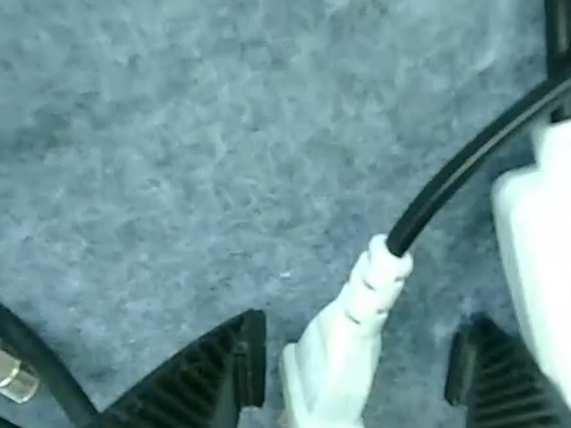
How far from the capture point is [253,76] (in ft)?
0.383

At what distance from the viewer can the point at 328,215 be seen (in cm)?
12.2

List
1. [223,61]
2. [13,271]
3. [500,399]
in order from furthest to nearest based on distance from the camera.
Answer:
1. [13,271]
2. [223,61]
3. [500,399]

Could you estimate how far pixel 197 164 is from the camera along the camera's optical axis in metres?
0.125

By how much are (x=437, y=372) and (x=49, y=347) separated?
9.2 centimetres

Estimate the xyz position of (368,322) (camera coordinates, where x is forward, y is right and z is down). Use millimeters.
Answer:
(115, 16, 21)

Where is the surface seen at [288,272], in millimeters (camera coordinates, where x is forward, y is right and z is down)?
(128, 1, 13)

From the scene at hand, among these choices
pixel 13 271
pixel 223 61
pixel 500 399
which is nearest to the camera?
pixel 500 399

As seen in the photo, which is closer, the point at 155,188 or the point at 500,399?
the point at 500,399

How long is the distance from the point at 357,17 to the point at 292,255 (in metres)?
0.050

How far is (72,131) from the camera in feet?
0.427

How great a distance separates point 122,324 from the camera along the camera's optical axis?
0.142 metres

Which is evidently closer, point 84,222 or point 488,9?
point 488,9

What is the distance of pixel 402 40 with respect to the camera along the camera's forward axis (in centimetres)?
10.8

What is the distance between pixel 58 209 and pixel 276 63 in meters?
0.061

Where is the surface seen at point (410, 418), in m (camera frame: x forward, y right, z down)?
(0.132, 0.028, 0.046)

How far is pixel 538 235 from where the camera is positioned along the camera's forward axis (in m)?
0.099

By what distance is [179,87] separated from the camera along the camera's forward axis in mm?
121

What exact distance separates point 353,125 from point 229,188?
0.097 ft

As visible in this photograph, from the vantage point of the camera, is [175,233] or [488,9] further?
[175,233]

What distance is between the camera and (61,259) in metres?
0.141

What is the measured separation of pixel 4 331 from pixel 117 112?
0.061 m

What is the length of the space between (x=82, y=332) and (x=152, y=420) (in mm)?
56
